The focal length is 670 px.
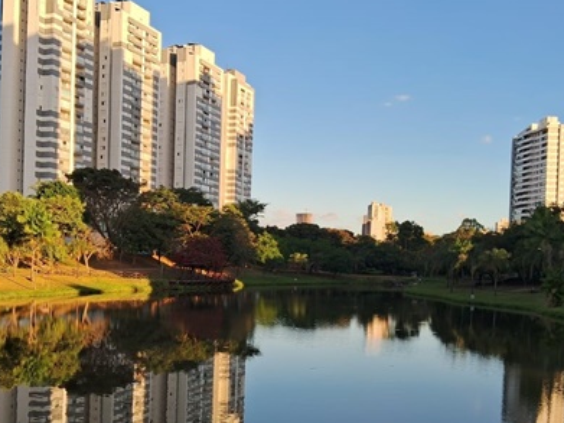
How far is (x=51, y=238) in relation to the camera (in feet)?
210

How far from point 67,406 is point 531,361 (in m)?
24.6

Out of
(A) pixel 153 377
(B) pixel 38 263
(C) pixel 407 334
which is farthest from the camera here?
(B) pixel 38 263

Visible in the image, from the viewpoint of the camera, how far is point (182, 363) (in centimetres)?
2902

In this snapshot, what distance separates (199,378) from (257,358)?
6815 mm

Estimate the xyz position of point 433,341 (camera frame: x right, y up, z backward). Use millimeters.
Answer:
(9641, -8307, -43330)

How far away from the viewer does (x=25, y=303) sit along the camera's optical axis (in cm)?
5322

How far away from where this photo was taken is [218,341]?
37.0m

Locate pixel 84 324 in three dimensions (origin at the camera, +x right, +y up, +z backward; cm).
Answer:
(-1235, -703, -4122)

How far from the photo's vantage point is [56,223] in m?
72.2

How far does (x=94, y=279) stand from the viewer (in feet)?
249

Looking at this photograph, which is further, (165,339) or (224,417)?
(165,339)

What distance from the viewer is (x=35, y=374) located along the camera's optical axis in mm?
24175

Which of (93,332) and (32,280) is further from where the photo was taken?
(32,280)

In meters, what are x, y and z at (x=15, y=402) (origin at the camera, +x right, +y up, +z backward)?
(-8.16, -5.82, -20.02)

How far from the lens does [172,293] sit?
77.2m

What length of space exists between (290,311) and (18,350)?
3460 cm

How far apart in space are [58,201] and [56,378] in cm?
5310

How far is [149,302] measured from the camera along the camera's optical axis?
62.6 metres

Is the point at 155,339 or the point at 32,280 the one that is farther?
the point at 32,280

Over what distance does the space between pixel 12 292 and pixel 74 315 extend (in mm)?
13342

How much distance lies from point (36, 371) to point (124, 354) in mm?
5823

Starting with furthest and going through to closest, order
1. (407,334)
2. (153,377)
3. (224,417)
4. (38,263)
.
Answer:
(38,263)
(407,334)
(153,377)
(224,417)
